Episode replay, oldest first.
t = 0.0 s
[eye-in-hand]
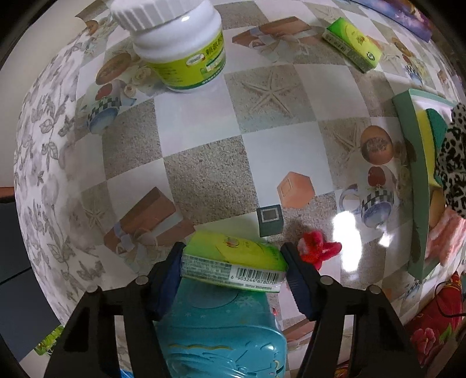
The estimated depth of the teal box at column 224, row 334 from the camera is 7cm.
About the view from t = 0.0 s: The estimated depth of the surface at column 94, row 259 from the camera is 16cm.
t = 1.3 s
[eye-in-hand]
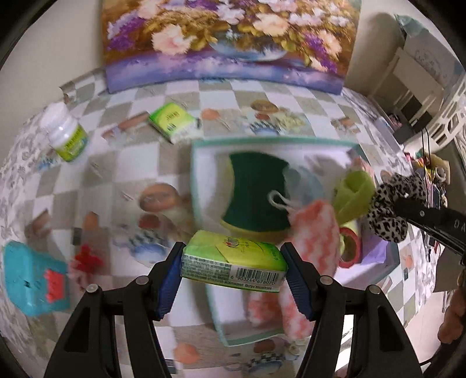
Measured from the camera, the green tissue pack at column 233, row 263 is 10cm away.
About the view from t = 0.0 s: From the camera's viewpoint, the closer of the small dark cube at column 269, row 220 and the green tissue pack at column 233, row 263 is the green tissue pack.
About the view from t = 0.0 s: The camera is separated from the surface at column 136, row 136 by 14cm.
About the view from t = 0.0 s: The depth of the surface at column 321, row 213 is 14cm.
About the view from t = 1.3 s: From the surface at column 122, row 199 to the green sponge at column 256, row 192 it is 17cm.
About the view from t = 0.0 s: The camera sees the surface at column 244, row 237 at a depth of 14cm.
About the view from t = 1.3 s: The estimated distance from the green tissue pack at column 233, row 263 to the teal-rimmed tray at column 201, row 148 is 16cm.
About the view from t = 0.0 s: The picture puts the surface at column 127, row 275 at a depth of 15cm.
